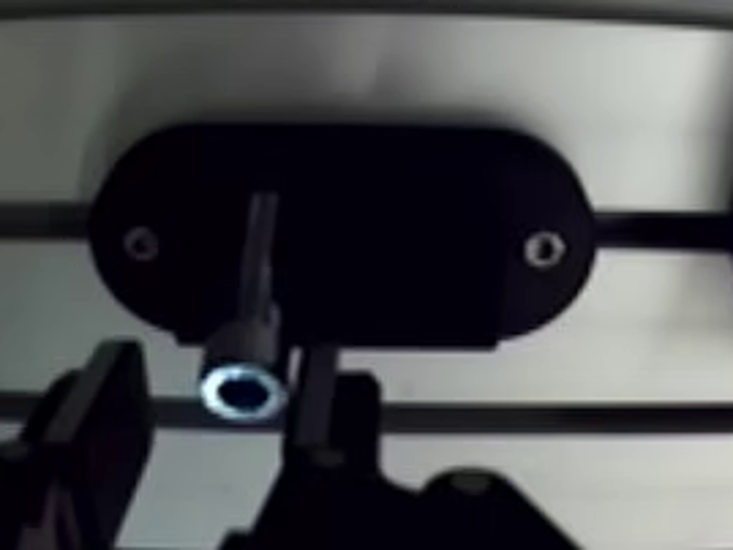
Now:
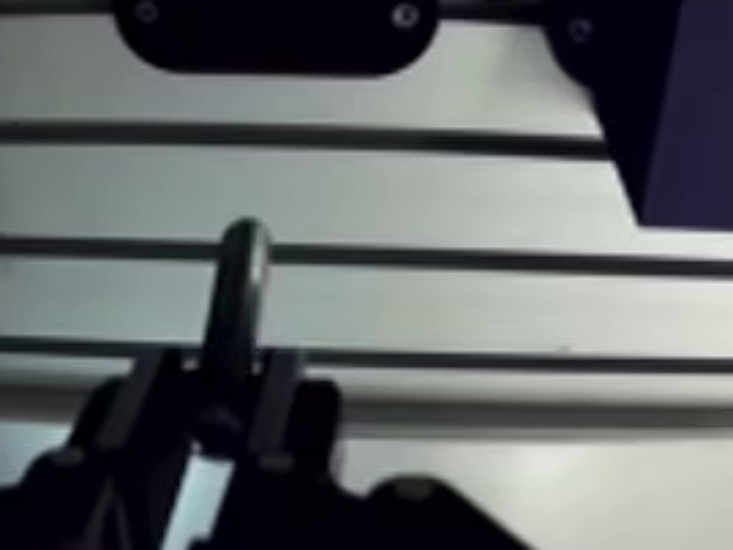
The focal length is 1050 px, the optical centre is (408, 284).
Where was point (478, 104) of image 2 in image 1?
[635, 366]
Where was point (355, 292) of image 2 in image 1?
out of view
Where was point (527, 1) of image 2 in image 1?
[712, 215]
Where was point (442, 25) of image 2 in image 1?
[597, 263]
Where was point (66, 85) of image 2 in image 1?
[24, 342]
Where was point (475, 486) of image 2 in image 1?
out of view
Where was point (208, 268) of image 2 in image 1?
out of view
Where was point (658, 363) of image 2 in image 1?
out of view
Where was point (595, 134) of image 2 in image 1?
out of view
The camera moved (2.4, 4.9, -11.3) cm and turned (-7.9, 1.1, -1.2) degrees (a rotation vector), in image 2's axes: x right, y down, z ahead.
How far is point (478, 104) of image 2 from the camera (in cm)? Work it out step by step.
Match in image 1: (635, 366)
Lens distortion: small
With the camera's turn undone = (635, 366) rotated by (7.9, -1.1, 1.2) degrees = (613, 225)
Shift in x = 613 - 478 = 135 px
Pixels from centre = 613 - 408 = 205 px
Depth = (focal length * move right - pixels from centre * move ahead) / shift = (1050 * 2.4 - 205 * (-11.3)) / 135 = (2520 - (-2316.5)) / 135 = 4836.5 / 135 = 35.8 cm
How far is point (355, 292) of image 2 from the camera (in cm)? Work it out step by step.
Match in image 1: out of view, so can't triangulate
Depth: about 39.9 cm
